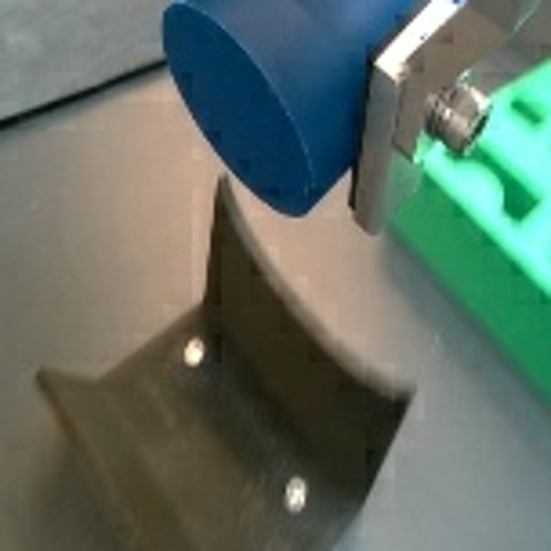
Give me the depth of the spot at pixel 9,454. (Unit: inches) ~10.4 in
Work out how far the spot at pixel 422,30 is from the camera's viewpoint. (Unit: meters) ~0.110 m
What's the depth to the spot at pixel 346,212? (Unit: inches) ~15.7 in
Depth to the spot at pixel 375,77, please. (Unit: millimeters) ~112 mm
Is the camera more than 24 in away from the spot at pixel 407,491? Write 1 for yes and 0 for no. 0
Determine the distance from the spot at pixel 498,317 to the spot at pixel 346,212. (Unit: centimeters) ~11.3 cm
